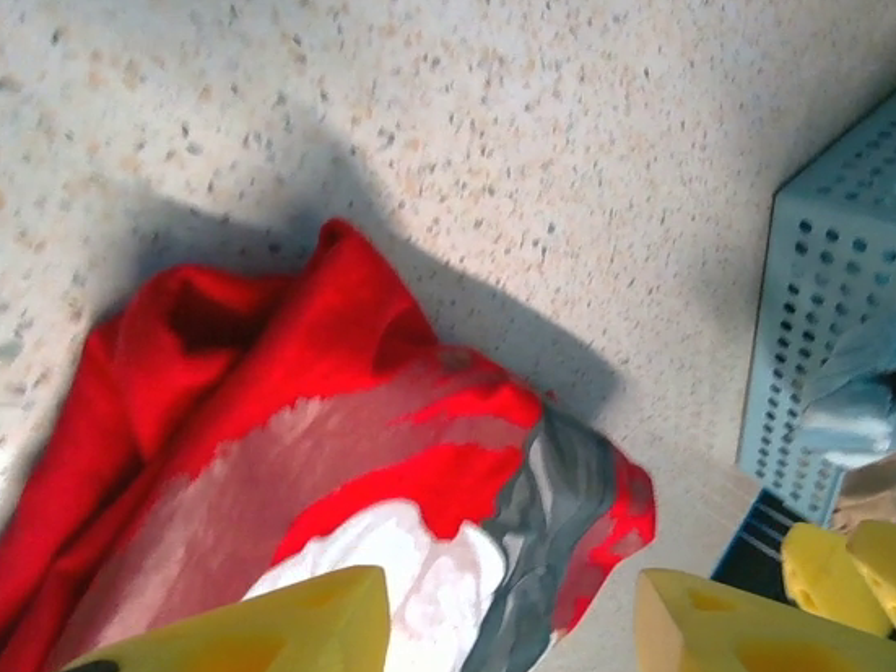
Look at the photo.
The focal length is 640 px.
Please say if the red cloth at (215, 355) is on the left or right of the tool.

left

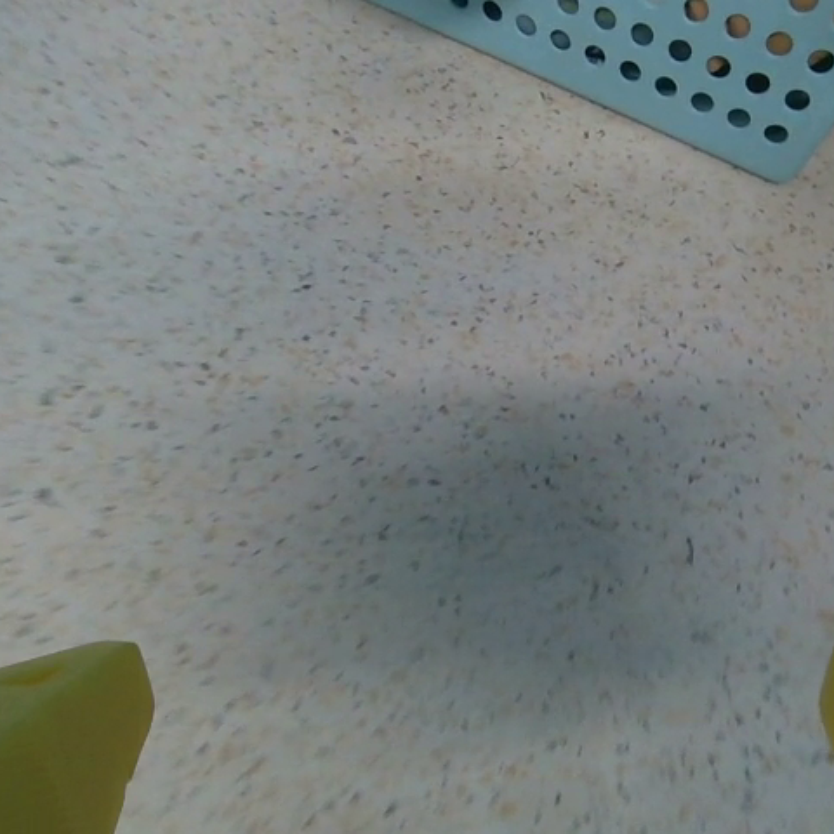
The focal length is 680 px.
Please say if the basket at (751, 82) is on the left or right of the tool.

right

